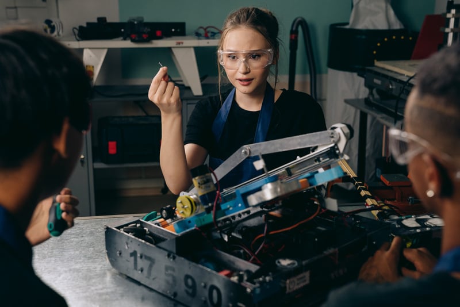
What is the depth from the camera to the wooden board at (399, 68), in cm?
319.3
